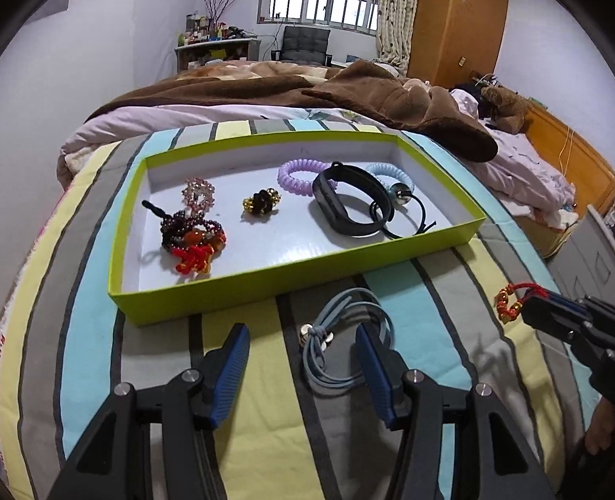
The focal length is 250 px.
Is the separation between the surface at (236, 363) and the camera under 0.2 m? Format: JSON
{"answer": true}
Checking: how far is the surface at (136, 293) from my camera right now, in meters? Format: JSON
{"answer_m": 0.092}
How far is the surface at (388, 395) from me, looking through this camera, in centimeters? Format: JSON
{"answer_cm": 6.8}
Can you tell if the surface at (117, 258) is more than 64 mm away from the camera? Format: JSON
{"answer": true}
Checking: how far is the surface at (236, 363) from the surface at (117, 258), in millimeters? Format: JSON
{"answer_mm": 91}
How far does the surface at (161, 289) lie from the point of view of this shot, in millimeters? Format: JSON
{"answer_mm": 96}
